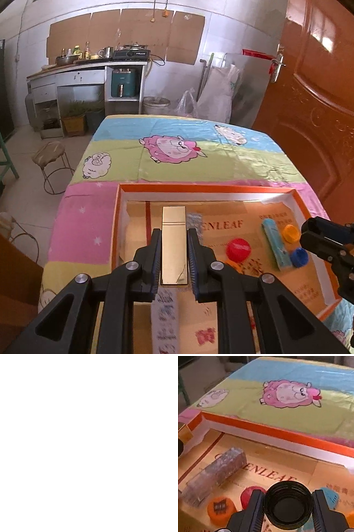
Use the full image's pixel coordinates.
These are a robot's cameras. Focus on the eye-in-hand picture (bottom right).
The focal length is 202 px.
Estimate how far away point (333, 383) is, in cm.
40.4
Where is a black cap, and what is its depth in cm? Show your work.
Pixel: (288, 505)
Endpoints: (286, 530), (290, 480)
Size in the image = sqrt((290 - 286)^2 + (530 - 480)^2) = 50 px
Actual size: about 3.2 cm
Distance from the camera = focal length * actual size / size in the image = 202 * 3.2 / 50 = 12.9 cm
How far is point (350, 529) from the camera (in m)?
0.080
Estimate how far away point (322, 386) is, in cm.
39.1
